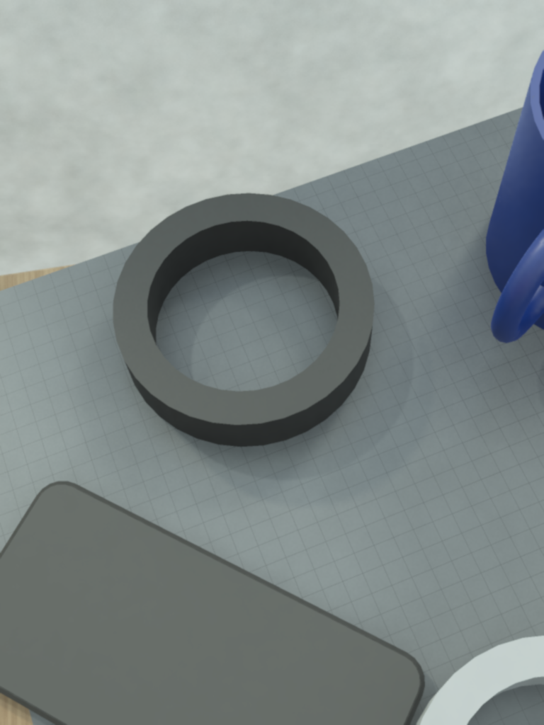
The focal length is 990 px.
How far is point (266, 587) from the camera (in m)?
0.359
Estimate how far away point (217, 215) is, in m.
0.408
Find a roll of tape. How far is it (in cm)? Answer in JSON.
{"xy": [224, 236], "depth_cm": 41.5}
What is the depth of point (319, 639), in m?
0.351
